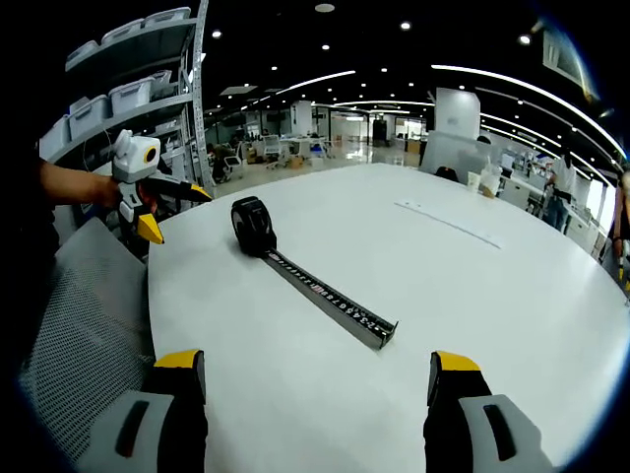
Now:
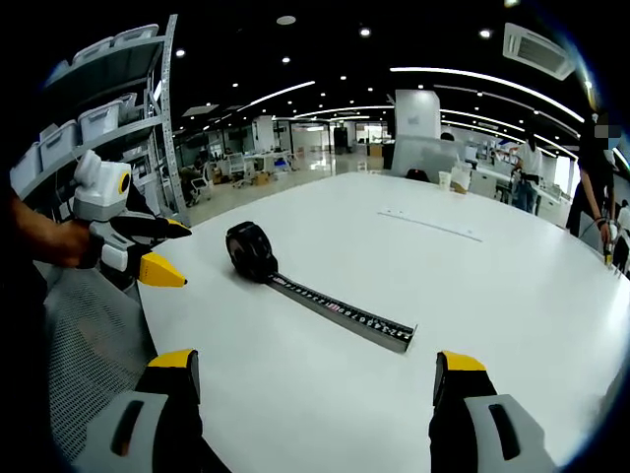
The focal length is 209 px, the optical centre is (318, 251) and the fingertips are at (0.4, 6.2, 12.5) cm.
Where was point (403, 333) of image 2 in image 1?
[382, 329]
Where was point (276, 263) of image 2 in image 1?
[275, 239]
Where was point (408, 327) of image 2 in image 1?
[388, 323]
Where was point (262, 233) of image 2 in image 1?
[263, 207]
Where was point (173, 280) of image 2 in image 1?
[153, 237]
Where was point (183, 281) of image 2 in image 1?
[161, 240]
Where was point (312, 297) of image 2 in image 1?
[300, 276]
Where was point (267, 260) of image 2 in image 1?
[265, 235]
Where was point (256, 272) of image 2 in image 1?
[254, 246]
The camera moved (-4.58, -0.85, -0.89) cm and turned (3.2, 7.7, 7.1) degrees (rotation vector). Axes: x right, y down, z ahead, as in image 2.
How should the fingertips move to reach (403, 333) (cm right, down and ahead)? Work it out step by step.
Match in image 1: (382, 329)
Lens distortion: too large to triangulate
Depth ≈ 19.9 cm
Right of the camera ≈ 9.2 cm
Down from the camera ≈ 8.8 cm
Offset = (right, down, depth) - fingertips = (9.2, 8.8, 19.9) - (0.4, 6.2, 12.5) = (8.8, 2.6, 7.4) cm
Between the fingers? no
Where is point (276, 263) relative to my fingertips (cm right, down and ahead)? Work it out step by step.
Match in image 1: (275, 239)
Lens distortion: small
With the camera's turn undone = (275, 239) rotated by (-3.2, -7.7, -7.1) degrees = (244, 258)
Parallax in x = 244 - 276 = -32 px
Pixels from centre = 244 - 318 = -74 px
Depth = (focal length × move right - pixels from centre × move ahead) / parallax = (209 × (-4.58) - (-74) × (-0.89)) / (-32) = (-957.22 - 65.86) / (-32) = -1023.08 / (-32) = 32.0 cm
Right of the camera = (x - centre x) × depth / focal length = (276 - 318) × 32.0 / 209 = -6.4 cm
Down from the camera = (y - centre y) × depth / focal length = (263 - 251) × 32.0 / 209 = 1.8 cm
Offset = (right, down, depth) - fingertips = (-6.4, 1.8, 32.0) - (0.4, 6.2, 12.5) = (-6.8, -4.4, 19.5) cm
Between the fingers? no
